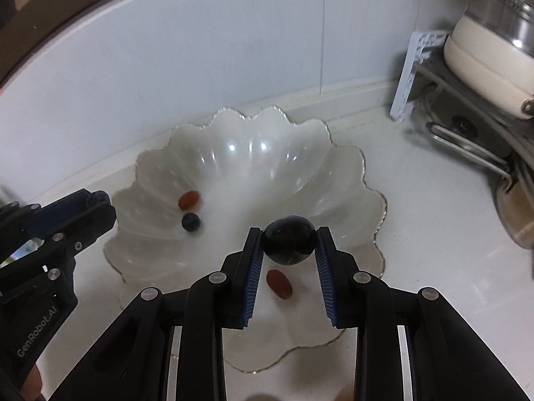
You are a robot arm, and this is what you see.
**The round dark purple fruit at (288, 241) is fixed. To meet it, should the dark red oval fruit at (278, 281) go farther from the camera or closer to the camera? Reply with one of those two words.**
Closer

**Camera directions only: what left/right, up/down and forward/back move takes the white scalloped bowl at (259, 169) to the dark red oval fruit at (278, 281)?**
28 millimeters to the right; 108 millimeters down; 93 millimeters back

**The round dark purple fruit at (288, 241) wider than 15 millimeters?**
Yes

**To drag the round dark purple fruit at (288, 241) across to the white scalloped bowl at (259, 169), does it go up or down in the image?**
Up

